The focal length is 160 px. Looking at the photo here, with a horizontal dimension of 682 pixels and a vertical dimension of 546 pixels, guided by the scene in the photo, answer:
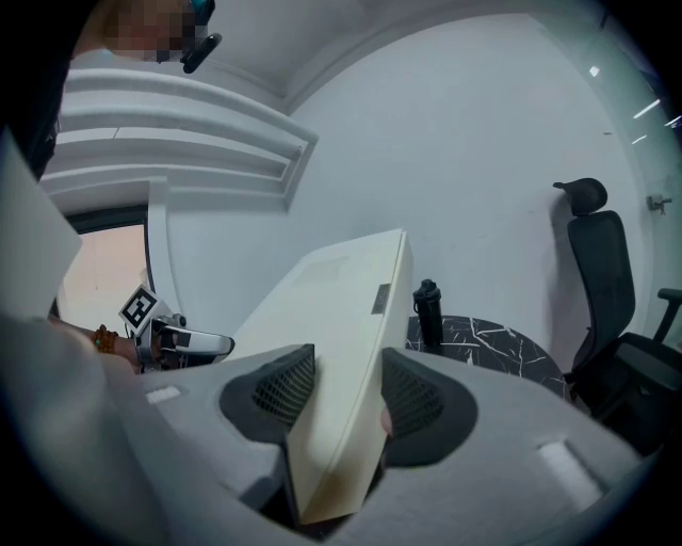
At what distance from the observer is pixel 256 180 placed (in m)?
1.247

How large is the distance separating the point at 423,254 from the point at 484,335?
50.9 cm

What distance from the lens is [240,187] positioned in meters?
1.119

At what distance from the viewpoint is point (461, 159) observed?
0.615 meters

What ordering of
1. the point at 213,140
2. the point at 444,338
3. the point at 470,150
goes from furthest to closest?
1. the point at 213,140
2. the point at 470,150
3. the point at 444,338

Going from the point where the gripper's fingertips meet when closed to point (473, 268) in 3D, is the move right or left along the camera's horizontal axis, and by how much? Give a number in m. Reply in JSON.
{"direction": "right", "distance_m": 0.664}

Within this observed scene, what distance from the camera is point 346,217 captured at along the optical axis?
1074mm

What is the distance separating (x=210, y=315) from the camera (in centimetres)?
83.1

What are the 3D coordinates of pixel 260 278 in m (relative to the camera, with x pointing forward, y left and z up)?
(1.161, 0.633, -0.083)

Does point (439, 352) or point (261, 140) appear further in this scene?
point (261, 140)

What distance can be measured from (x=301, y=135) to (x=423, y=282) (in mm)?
1330

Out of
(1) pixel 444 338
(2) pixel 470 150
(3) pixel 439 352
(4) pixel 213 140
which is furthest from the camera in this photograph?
(4) pixel 213 140

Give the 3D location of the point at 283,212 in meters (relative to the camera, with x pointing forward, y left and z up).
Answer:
(1.444, 0.561, 0.528)

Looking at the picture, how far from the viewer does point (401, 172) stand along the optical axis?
0.814m

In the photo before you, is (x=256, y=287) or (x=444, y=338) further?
(x=256, y=287)

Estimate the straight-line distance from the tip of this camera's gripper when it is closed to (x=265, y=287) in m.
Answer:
1.234

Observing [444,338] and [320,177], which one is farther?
[320,177]

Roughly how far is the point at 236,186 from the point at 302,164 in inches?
23.17

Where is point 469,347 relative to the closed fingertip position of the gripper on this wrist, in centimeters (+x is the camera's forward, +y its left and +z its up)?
(29.2, -40.3, -19.5)

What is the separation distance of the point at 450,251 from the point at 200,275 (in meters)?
1.458

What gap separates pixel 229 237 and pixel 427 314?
4.163ft

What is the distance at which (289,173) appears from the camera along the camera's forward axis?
1.365 metres

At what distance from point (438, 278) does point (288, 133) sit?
1806mm

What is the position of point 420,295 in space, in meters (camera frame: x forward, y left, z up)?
(0.471, -0.242, -0.087)

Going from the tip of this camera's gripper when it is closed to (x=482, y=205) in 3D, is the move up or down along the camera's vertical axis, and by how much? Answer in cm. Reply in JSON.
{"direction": "up", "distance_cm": 35.9}

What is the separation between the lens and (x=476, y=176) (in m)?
0.594

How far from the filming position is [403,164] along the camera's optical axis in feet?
2.619
